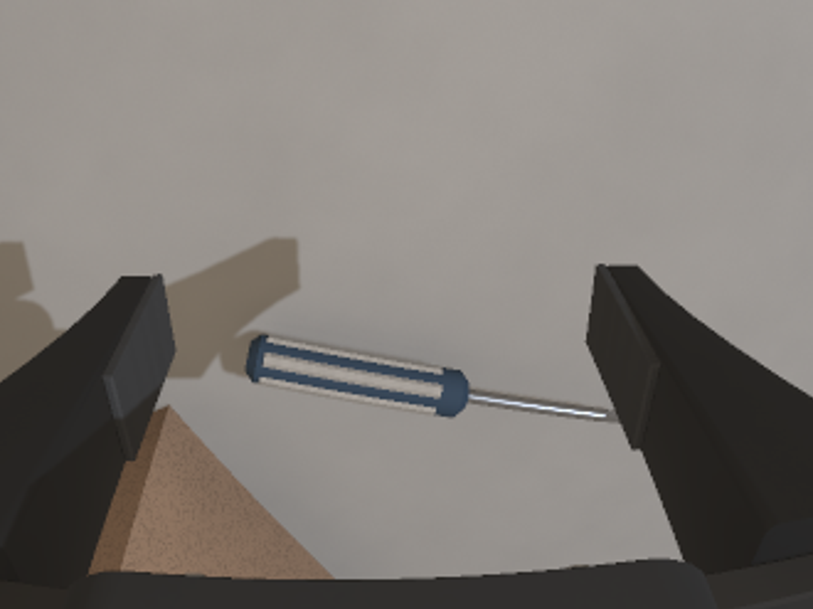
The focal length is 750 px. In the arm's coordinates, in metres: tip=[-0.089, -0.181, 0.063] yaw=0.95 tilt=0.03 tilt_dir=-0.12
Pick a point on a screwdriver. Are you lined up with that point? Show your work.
Screwdriver: at (385, 380)
Where the gripper would land: (372, 147)
Offset right in the picture ~ 0.002 m
Offset up in the picture ~ -0.068 m
Picture right, in the arm's axes = (cos(yaw), sin(yaw)) = (cos(0.95), sin(0.95)) = (0.582, 0.813)
Picture up, in the arm's axes = (-sin(yaw), cos(yaw)) = (-0.813, 0.582)
Move = offset right * picture right + offset up * picture up = 0.002 * (0.582, 0.813) + (-0.068) * (-0.813, 0.582) = (0.056, -0.038) m
Goal = tip + move = (-0.089, -0.181) + (0.056, -0.038) = (-0.033, -0.219) m
Distance to move = sqrt(0.056**2 + (-0.038)**2) = 0.068 m
Lined up (within 0.02 m)? 0.068 >= 0.02, so no
